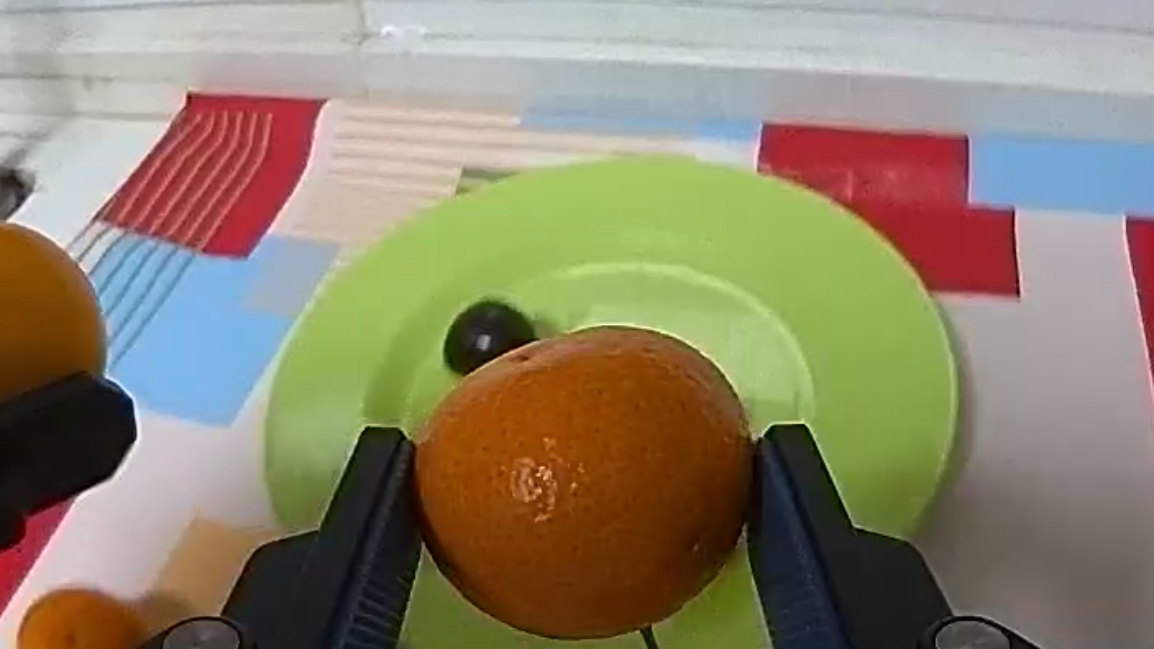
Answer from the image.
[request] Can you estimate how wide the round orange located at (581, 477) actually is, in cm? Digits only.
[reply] 3.8
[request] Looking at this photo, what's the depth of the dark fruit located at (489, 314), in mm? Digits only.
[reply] 322
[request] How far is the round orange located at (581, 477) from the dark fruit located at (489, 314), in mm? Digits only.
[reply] 222
